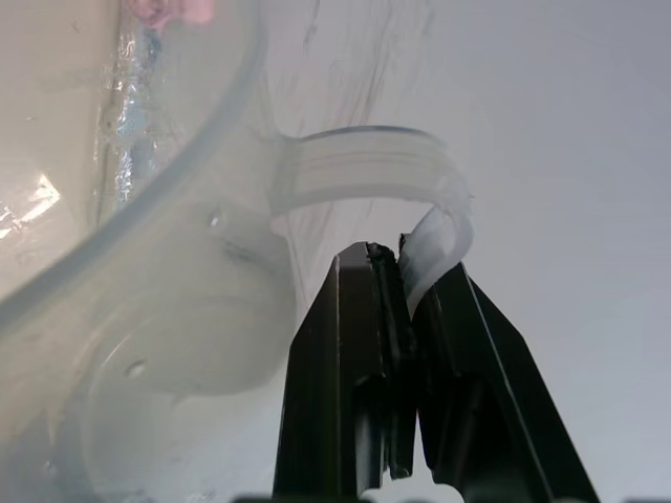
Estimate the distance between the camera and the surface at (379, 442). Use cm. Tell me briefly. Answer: Around 6.4 centimeters.
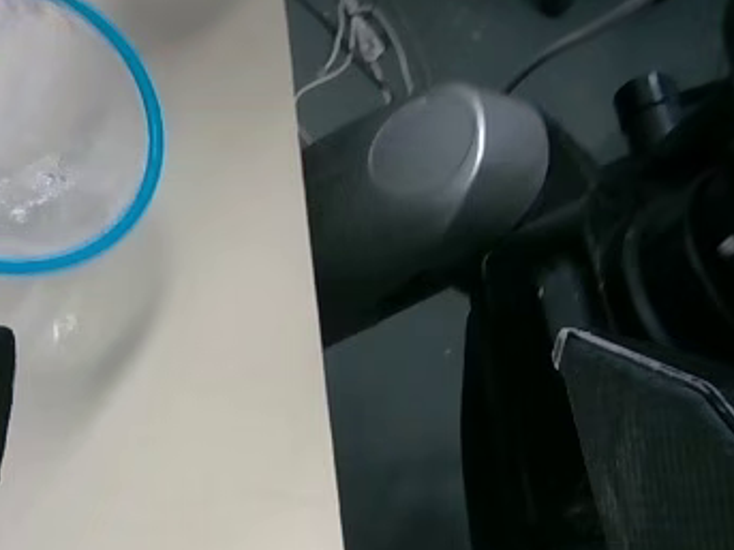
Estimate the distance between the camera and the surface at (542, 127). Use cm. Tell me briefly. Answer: Around 44.5 centimeters.
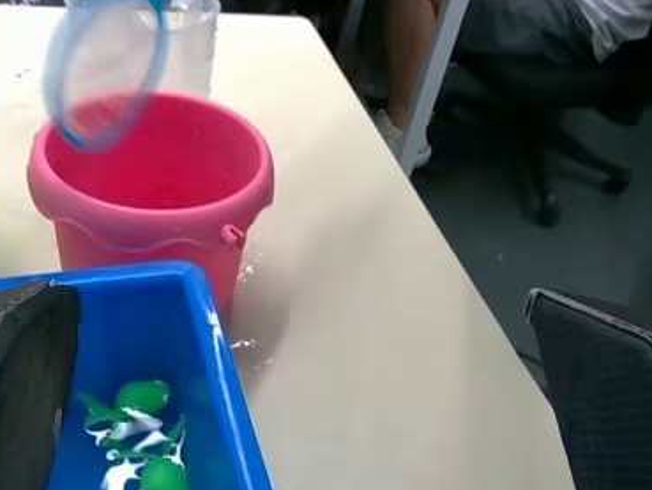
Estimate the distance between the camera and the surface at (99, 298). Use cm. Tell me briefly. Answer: Around 26.1 centimeters.
